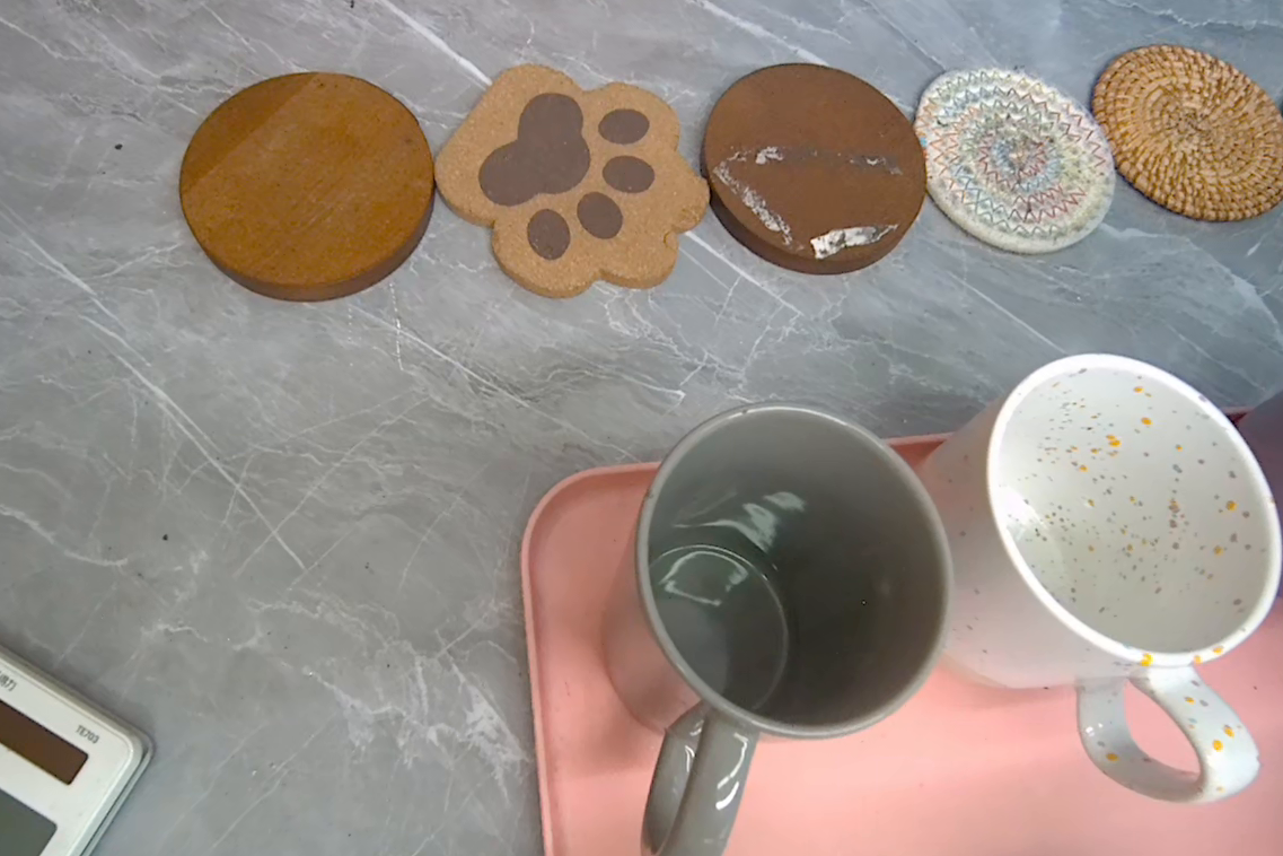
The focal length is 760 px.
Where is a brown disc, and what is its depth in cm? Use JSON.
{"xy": [305, 167], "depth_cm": 34.0}
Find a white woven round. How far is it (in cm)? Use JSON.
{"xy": [1020, 157], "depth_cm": 38.1}
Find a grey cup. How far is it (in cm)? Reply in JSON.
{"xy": [779, 600], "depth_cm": 29.3}
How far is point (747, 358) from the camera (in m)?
0.341
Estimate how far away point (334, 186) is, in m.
0.338
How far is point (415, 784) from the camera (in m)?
0.274
